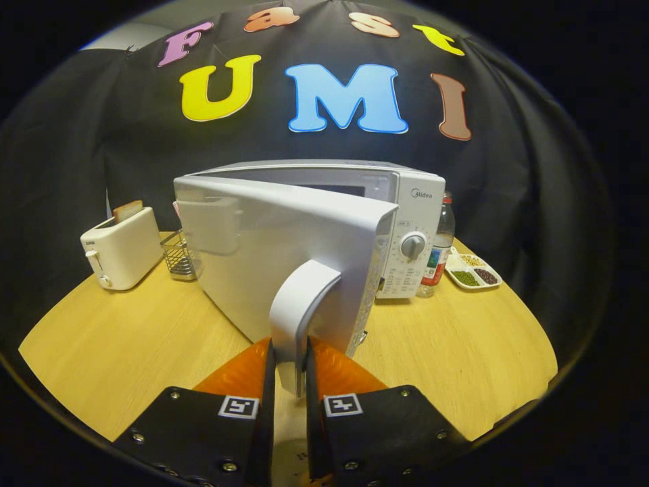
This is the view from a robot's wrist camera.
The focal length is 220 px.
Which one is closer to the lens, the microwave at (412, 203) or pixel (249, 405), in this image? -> pixel (249, 405)
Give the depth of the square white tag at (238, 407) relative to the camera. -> 2.2 in
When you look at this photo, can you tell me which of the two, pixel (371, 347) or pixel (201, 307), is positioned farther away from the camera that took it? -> pixel (201, 307)
